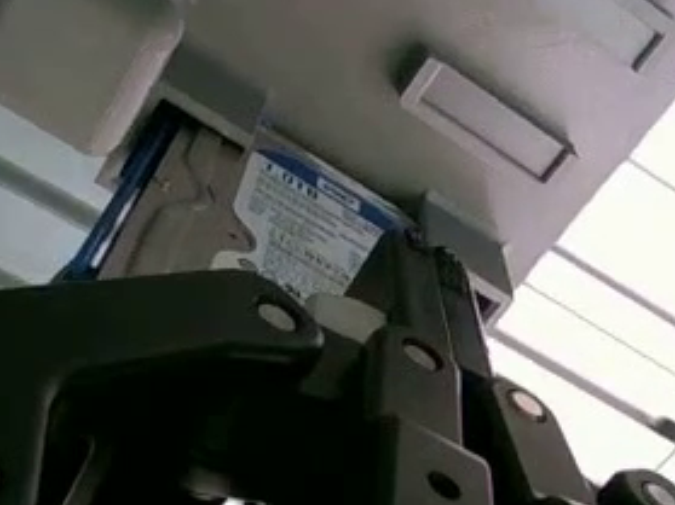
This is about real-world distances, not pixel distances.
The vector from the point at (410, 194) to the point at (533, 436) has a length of 8.1 inches.
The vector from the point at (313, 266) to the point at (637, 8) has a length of 4.9 inches.
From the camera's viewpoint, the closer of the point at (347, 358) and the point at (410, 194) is the point at (347, 358).
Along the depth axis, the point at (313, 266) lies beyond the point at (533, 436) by 5.0 inches.
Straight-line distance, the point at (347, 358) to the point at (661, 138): 8.9 inches.
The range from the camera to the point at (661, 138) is 12.5 inches.
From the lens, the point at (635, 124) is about 12.1 inches away.
